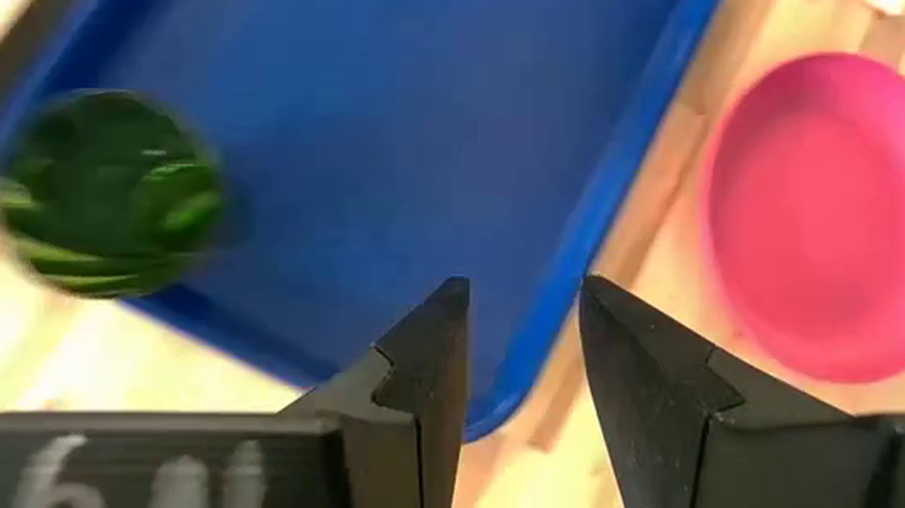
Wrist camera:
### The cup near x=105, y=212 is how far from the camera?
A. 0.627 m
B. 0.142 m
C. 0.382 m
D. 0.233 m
D.

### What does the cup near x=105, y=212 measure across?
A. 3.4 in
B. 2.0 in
A.

